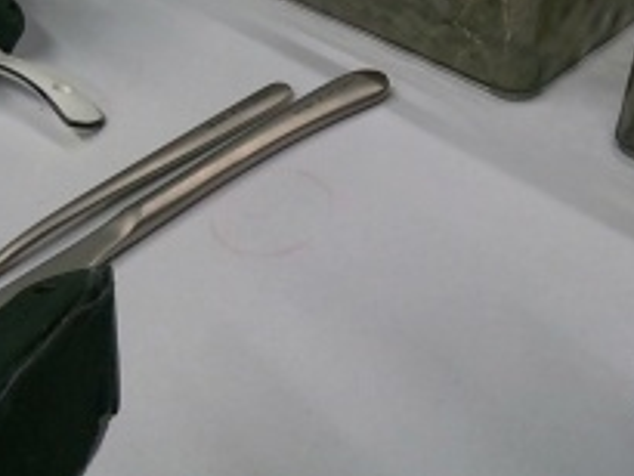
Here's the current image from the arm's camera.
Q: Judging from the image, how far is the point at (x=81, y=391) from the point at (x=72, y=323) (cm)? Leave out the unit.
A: 0.8
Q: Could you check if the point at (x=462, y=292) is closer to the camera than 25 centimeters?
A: yes
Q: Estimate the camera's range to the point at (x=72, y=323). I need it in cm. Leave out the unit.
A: 7.7
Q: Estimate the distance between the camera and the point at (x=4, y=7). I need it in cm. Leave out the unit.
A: 28.4
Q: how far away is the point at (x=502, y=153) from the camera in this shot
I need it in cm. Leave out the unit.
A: 22.1
